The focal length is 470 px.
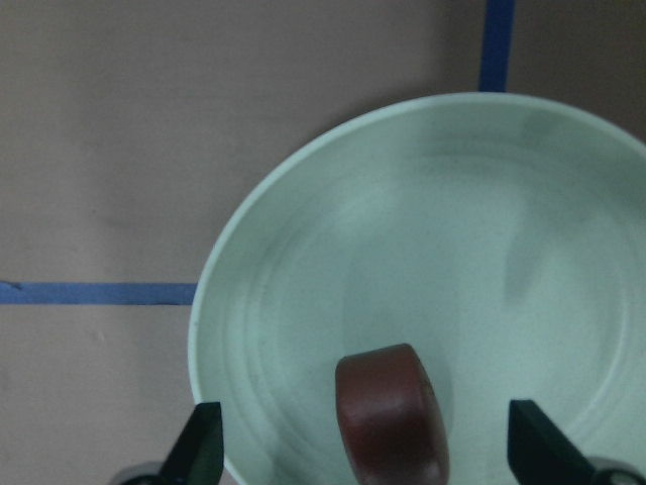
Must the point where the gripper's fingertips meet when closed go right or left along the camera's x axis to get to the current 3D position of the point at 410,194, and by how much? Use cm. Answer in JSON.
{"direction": "right", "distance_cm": 2.0}

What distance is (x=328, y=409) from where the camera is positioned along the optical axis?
208 millimetres

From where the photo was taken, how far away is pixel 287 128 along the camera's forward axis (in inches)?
6.87

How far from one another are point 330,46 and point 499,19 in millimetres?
59

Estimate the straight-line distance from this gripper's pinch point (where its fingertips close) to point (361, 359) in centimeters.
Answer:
2.8

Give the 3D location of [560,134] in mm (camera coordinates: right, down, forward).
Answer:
(77, -35, 154)

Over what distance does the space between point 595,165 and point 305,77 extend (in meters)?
0.106

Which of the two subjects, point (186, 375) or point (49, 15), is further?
point (186, 375)

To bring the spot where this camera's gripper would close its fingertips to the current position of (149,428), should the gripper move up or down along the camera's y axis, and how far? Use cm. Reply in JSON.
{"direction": "down", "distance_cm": 2.9}

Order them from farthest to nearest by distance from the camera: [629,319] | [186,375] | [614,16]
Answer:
[186,375], [629,319], [614,16]

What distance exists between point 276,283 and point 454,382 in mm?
90

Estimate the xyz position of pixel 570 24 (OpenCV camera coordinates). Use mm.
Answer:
(85, -76, 162)

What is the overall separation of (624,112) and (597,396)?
118 mm

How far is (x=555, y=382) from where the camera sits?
202mm

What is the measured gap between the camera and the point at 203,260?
7.53 inches

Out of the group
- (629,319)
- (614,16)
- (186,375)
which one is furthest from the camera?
(186,375)

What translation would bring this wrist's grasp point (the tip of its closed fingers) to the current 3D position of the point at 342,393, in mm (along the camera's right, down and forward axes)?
(-6, -1, 16)

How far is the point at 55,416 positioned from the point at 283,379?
0.110 m

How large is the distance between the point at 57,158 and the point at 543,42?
185mm

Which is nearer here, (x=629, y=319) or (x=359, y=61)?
(x=359, y=61)

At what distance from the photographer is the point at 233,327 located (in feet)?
0.615

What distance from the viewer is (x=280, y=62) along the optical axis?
16.8 centimetres

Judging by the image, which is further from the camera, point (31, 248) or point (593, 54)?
point (31, 248)

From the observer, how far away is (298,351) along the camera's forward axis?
19.9cm

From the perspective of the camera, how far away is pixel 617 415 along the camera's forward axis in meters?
0.197

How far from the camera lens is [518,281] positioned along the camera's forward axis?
188mm

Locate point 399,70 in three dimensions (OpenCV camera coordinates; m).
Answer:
(0.026, -0.062, 0.168)
